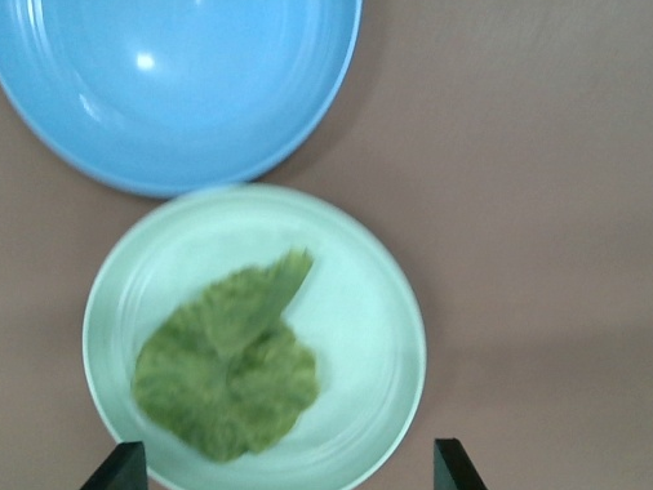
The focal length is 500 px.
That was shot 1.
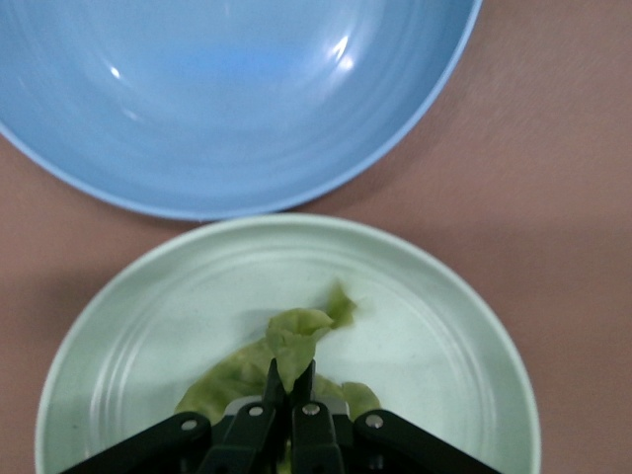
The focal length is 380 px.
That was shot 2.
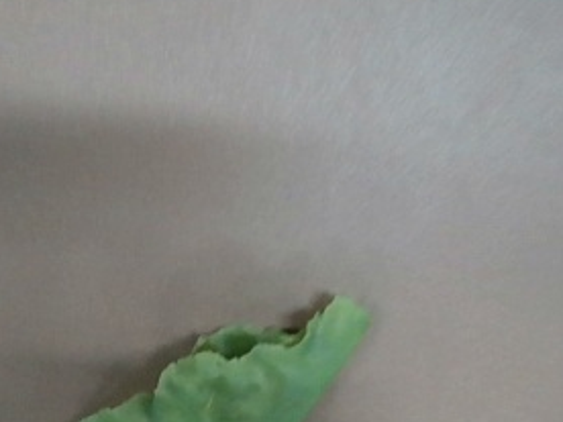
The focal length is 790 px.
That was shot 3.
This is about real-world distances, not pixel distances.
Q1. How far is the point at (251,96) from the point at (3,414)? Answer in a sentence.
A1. Taking depth into account, the point at (251,96) and the point at (3,414) are 120 mm apart.

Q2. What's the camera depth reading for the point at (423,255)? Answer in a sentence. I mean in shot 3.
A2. The camera depth at the point at (423,255) is 237 mm.

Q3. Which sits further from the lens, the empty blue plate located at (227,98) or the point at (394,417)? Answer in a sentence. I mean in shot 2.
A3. As for the point at (394,417) and the empty blue plate located at (227,98), the farther away is the empty blue plate located at (227,98).

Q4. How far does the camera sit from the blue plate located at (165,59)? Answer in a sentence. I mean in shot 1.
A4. The range from the camera to the blue plate located at (165,59) is 278 mm.

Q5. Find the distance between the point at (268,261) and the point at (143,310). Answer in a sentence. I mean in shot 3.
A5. The distance of the point at (268,261) from the point at (143,310) is about 39 mm.

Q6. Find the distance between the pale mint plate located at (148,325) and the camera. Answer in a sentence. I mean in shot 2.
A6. From where the picture was taken, the pale mint plate located at (148,325) is about 152 mm away.

